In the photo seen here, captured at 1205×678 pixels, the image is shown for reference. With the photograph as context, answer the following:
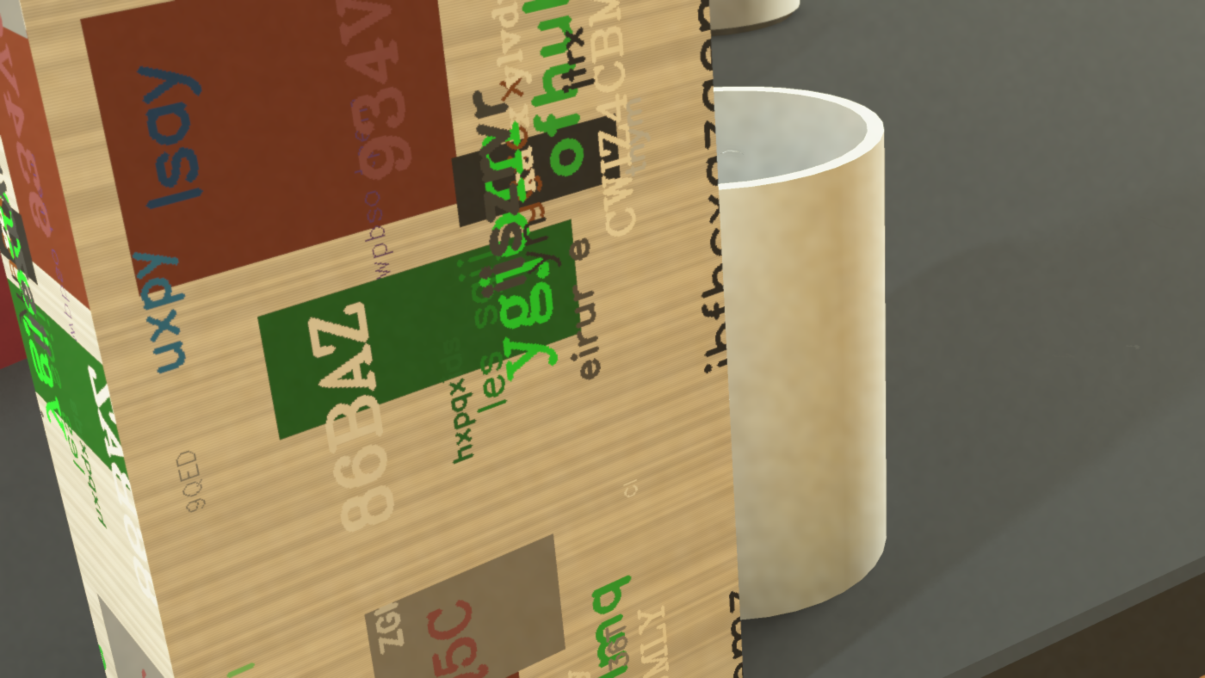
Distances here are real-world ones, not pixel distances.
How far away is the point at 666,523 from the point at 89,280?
104 millimetres

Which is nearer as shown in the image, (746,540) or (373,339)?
(373,339)

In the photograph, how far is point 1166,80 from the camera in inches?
24.26

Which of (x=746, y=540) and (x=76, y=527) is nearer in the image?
(x=76, y=527)

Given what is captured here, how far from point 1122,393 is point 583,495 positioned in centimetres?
19.0

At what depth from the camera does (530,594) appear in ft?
0.79

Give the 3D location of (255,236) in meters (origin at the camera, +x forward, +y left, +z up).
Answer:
(0.197, 0.043, 0.013)

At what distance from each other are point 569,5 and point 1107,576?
17.0cm

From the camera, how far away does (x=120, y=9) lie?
7.06 inches

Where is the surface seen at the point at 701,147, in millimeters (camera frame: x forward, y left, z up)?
(235, -15, 28)

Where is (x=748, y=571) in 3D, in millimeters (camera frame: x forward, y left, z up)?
(304, -28, -45)

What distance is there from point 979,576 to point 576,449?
0.12 meters

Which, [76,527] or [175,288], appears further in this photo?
[76,527]

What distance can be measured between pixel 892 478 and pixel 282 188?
194mm

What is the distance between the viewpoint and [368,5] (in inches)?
7.75

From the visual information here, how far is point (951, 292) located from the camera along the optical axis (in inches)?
17.54

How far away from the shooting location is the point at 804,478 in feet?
0.98

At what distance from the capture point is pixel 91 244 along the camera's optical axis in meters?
0.18

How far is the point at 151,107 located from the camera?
185mm

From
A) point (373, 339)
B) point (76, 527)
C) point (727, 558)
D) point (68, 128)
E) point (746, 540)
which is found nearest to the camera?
point (68, 128)

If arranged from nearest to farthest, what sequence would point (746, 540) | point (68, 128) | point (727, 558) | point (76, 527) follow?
point (68, 128)
point (76, 527)
point (727, 558)
point (746, 540)

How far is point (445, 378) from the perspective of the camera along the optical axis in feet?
0.72

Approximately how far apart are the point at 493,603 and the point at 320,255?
0.06 meters
